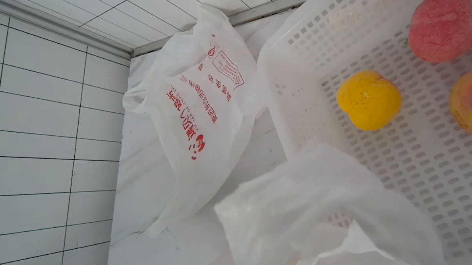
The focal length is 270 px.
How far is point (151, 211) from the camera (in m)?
0.644
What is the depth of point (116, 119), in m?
0.807
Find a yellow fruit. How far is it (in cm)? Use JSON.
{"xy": [370, 98], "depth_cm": 30.9}
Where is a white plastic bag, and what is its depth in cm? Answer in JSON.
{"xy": [195, 94], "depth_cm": 57.6}
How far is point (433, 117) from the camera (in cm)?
32.1
